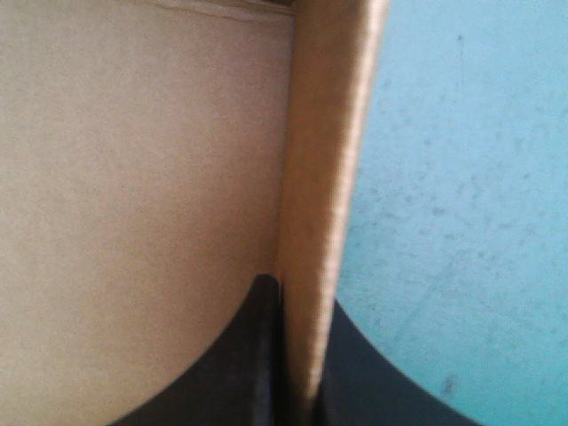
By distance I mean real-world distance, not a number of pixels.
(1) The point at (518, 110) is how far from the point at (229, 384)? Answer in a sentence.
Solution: The distance from the point at (229, 384) to the point at (518, 110) is 163 mm.
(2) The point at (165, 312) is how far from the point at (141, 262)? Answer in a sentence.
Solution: The distance from the point at (141, 262) to the point at (165, 312) is 22 mm.
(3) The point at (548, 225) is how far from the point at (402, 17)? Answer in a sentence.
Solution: The distance from the point at (402, 17) to the point at (548, 225) is 105 mm.
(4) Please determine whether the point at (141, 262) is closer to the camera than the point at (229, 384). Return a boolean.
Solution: false
